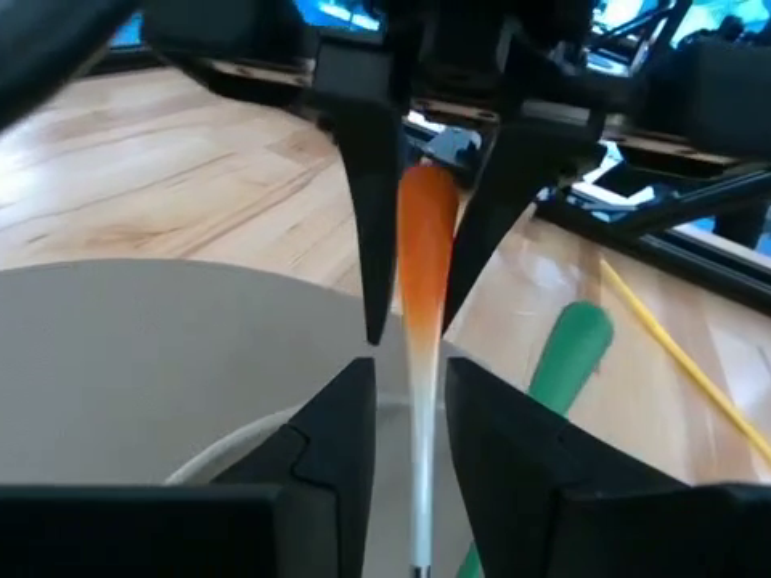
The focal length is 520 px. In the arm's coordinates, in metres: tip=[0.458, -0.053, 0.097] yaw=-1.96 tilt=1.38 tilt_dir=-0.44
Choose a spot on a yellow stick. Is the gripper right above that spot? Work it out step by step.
Yellow stick: pixel (765, 448)
Going straight down, the gripper lands: below the picture
Gap right in the picture ≈ 0.259 m
Gap up in the picture ≈ 0.128 m
Picture right, in the arm's axes = (cos(yaw), sin(yaw)) = (cos(-1.96), sin(-1.96)) = (-0.379, -0.925)
Picture up, in the arm's axes = (-sin(yaw), cos(yaw)) = (0.925, -0.379)
Move = gap right × picture right + gap up × picture up = 0.259 × (-0.379, -0.925) + 0.128 × (0.925, -0.379) = (0.020, -0.288) m
New position = tip + move = (0.458, -0.053) + (0.020, -0.288) = (0.478, -0.341) m
Distance to move = √(0.020² + (-0.288)²) = 0.289 m
Lined up (within 0.02 m)? 0.289 ≥ 0.02, so no
